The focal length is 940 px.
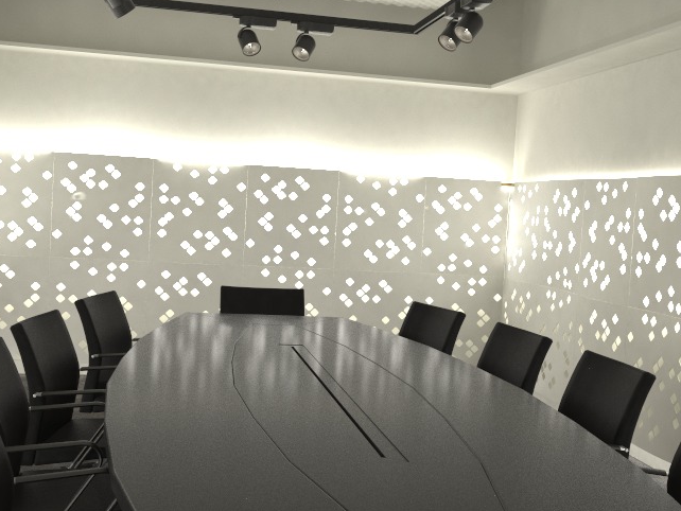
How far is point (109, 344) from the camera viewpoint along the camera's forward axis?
3921 millimetres

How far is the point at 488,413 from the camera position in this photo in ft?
8.10

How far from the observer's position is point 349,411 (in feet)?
7.93

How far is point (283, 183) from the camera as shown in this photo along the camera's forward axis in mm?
6268

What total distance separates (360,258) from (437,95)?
1.25 metres

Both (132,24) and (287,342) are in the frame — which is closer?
(287,342)

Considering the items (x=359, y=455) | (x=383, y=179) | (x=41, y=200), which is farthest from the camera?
(x=383, y=179)

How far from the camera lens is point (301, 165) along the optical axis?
628 cm

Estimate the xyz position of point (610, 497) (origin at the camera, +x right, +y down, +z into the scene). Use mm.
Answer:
(514, 461, 1778)

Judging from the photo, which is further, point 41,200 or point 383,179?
point 383,179

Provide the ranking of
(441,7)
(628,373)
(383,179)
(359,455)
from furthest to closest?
1. (383,179)
2. (441,7)
3. (628,373)
4. (359,455)

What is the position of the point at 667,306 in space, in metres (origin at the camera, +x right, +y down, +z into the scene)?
(1.53, 0.24, 4.35)

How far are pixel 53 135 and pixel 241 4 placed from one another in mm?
1463

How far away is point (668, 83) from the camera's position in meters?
4.52

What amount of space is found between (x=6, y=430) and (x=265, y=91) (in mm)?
4029

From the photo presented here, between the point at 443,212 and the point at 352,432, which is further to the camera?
the point at 443,212

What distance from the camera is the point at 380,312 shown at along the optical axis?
629 cm

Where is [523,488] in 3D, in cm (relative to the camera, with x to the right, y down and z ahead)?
(35, 45, 181)

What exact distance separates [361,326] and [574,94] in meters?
2.33

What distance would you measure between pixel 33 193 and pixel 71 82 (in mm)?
750

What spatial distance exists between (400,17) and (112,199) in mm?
2259

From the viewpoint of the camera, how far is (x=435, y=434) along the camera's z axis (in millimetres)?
2217

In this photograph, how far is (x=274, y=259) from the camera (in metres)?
6.29
